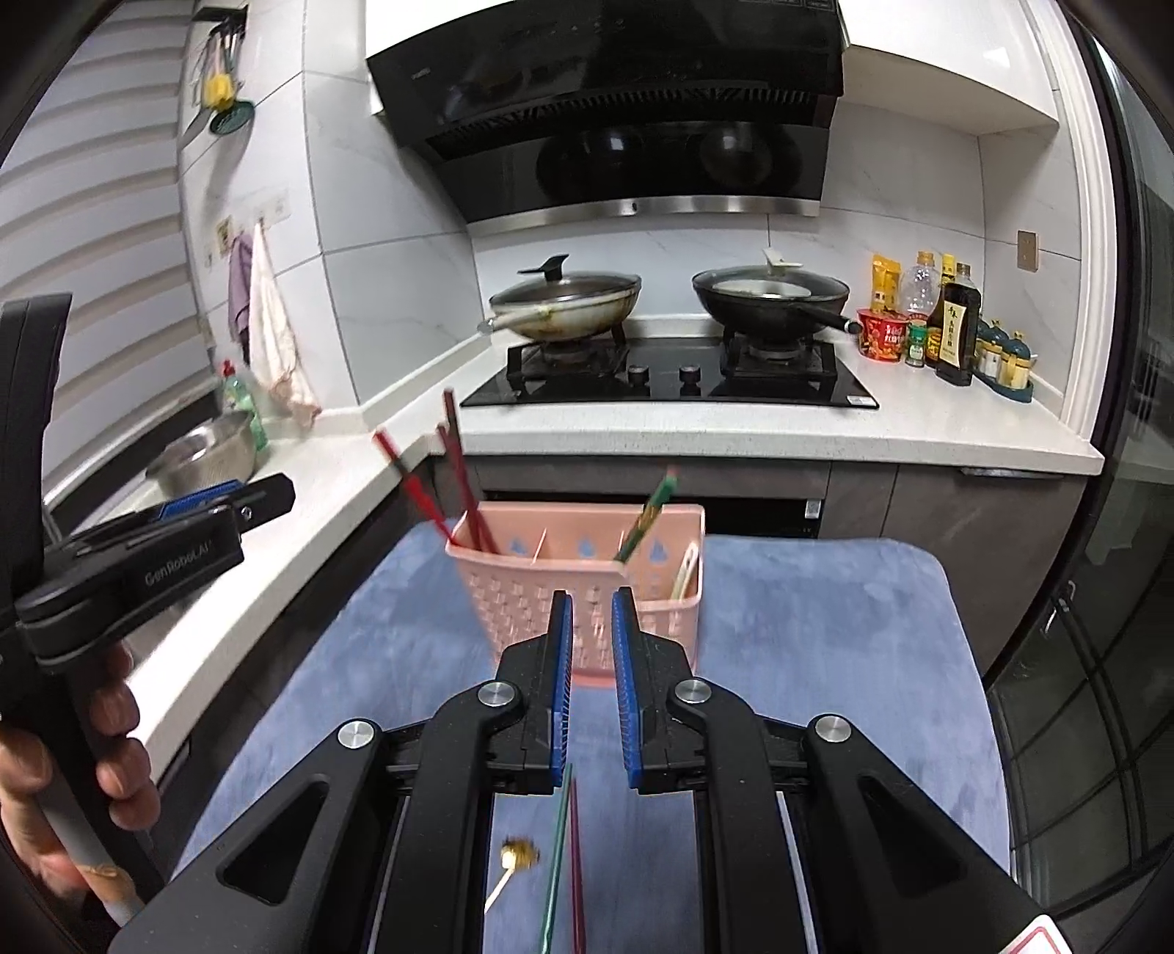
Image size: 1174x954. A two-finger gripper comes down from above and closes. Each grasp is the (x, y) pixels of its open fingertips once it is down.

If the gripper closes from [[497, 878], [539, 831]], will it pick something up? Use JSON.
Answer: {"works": true}

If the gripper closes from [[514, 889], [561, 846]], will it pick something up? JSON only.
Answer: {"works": false, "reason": "slips"}

